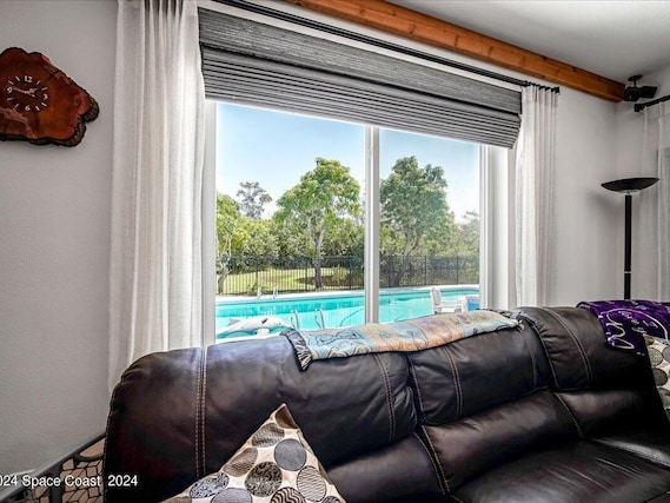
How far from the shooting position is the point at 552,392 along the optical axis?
4.95 ft

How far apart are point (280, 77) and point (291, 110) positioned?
0.53 ft

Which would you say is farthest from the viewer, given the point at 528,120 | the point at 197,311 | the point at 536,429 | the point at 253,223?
the point at 528,120

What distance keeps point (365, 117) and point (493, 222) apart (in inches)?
52.4

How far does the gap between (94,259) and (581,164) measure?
133 inches

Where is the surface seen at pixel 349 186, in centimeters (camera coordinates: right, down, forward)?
(9, -41, 212)

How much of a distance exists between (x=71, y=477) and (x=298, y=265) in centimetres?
127

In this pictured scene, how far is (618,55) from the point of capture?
93.4 inches

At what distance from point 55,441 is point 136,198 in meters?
1.06

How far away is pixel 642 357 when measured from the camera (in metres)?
1.60

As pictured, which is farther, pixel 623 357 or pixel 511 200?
pixel 511 200

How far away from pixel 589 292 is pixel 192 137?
312 cm

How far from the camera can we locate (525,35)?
7.12 ft

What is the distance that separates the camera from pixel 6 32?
140 centimetres

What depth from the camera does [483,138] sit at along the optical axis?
229 centimetres

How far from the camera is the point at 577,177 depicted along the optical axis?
8.65 feet

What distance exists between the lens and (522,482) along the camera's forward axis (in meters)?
1.10

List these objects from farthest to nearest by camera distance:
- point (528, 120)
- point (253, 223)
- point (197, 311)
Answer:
point (528, 120)
point (253, 223)
point (197, 311)

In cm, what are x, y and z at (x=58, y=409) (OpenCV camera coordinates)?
(-115, 66, 145)

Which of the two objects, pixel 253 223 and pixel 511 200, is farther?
pixel 511 200

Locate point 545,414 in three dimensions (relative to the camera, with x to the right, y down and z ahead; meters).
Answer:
(0.91, 0.70, 1.39)

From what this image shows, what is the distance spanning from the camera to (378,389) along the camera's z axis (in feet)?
3.75
